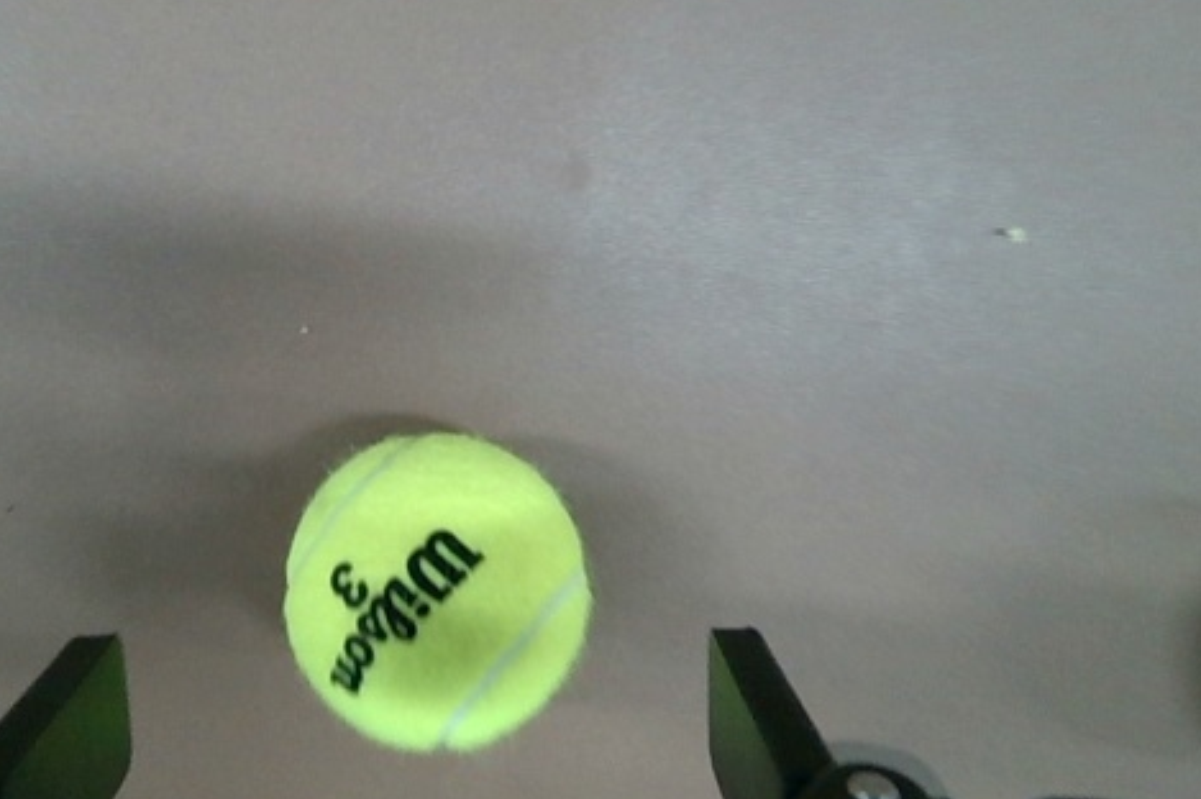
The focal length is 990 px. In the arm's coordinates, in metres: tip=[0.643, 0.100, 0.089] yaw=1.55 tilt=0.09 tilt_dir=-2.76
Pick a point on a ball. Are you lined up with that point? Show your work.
Ball: at (436, 569)
Going straight down, the gripper lands at: (431, 601)
Gap right in the picture ≈ 0.001 m
Gap up in the picture ≈ 0.005 m
Picture right, in the arm's axes = (cos(yaw), sin(yaw)) = (cos(1.55), sin(1.55)) = (0.021, 1.000)
Picture up, in the arm's axes = (-sin(yaw), cos(yaw)) = (-1.000, 0.021)
Move = gap right · picture right + gap up · picture up = 0.001 · (0.021, 1.000) + 0.005 · (-1.000, 0.021) = (-0.005, 0.001) m
Goal = tip + move = (0.643, 0.100) + (-0.005, 0.001) = (0.638, 0.101) m
Length of the move = √((-0.005)² + 0.001²) = 0.005 m
Lined up (within 0.02 m)? 0.005 < 0.02, so yes
